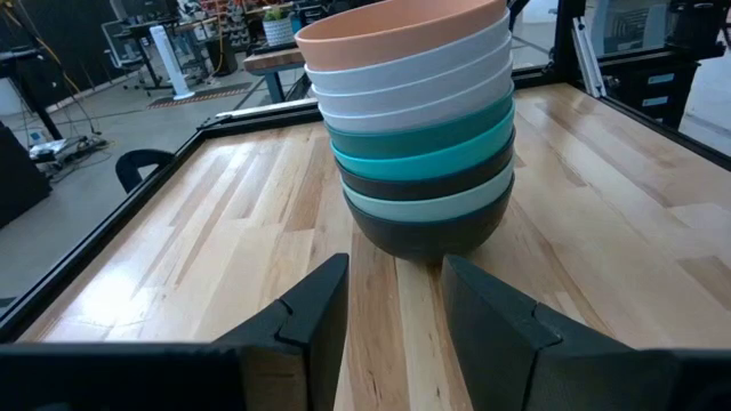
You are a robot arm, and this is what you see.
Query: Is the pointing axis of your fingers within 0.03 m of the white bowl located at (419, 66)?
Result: no
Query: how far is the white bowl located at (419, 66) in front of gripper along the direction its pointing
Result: 0.132 m
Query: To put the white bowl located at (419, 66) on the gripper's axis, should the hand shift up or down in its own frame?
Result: up
